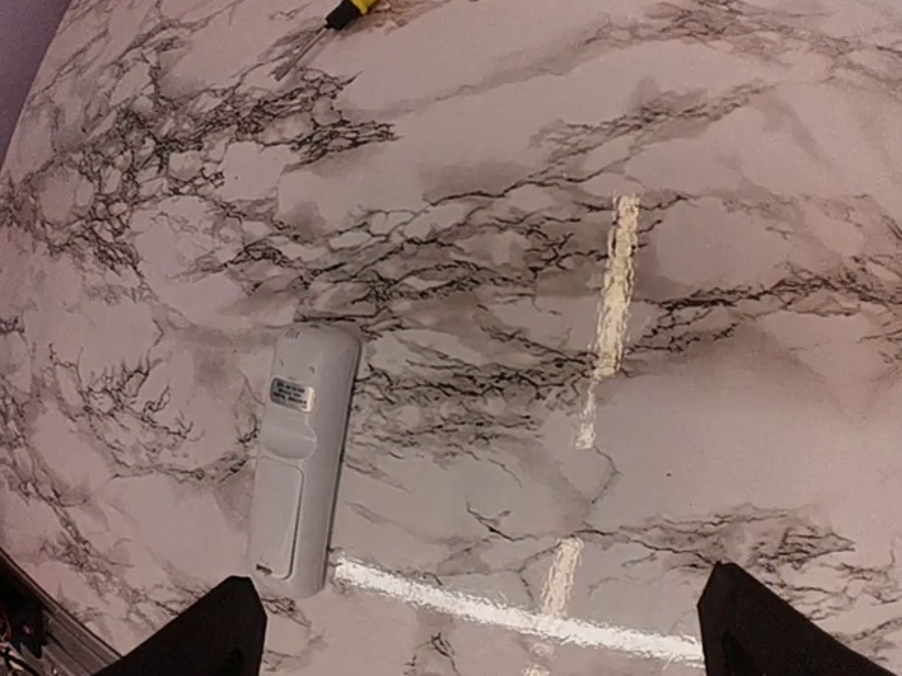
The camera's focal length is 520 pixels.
how much further forward from the gripper tips to the white remote control at (318, 357)
Answer in a sentence.
Moving straight along its axis, the tool tip reaches the level of the white remote control at (318, 357) after 15.1 cm.
Which way is the white remote control at (318, 357), left or right of the gripper jaws? Answer in a sentence.
The side of the gripper that the white remote control at (318, 357) is on is the left.
